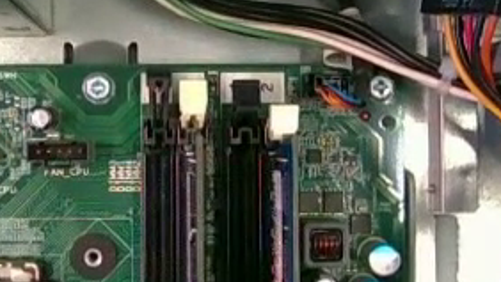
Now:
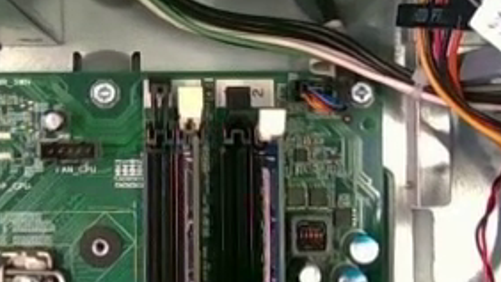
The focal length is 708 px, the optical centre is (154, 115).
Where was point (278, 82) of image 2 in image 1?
[289, 75]
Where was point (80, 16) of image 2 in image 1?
[72, 4]
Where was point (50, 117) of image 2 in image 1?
[38, 114]
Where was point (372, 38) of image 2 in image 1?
[392, 26]
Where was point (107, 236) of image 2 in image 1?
[101, 245]
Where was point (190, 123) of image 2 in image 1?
[193, 120]
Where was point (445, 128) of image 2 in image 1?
[471, 126]
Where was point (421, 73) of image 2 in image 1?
[449, 65]
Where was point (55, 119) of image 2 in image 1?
[44, 116]
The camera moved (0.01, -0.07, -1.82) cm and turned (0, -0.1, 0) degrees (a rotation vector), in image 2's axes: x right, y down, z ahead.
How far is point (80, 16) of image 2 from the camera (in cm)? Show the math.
Same point in image 1: (72, 4)
Lens distortion: small
With the camera's turn undone = (72, 4) rotated by (0, 0.1, 0) degrees = (73, 4)
Shift in y = 4 − 16 = -12 px
Pixels from centre = 4 − 115 = -111 px
Depth = (focal length × move down − pixels from centre × move ahead) / shift = (708 × (-0.07) − (-111) × (-1.82)) / (-12) = (-49.56 − 202.02) / (-12) = -251.58 / (-12) = 21.0 cm
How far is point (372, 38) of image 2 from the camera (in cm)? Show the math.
Same point in image 1: (392, 26)
Lens distortion: small
With the camera's turn undone = (392, 26) rotated by (0, 0.1, 0) degrees = (393, 26)
Shift in x = 393 − 372 = 21 px
Pixels from centre = 393 − 154 = 239 px
Depth = (focal length × move right − pixels from centre × move ahead) / shift = (708 × 0.01 − 239 × (-1.82)) / 21 = (7.08 − (-434.98)) / 21 = 442.06 / 21 = 21.1 cm
